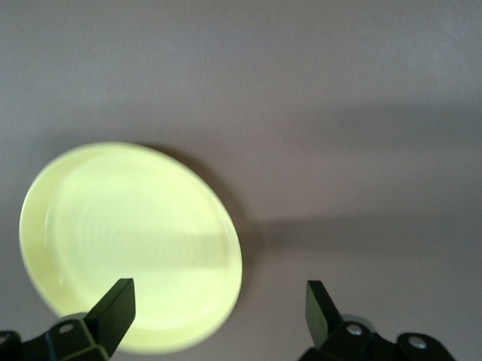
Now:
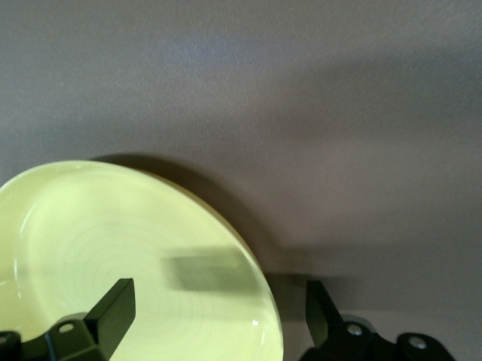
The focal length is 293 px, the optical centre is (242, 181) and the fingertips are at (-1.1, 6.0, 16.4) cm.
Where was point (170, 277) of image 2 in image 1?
[167, 240]
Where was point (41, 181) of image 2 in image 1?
[73, 164]
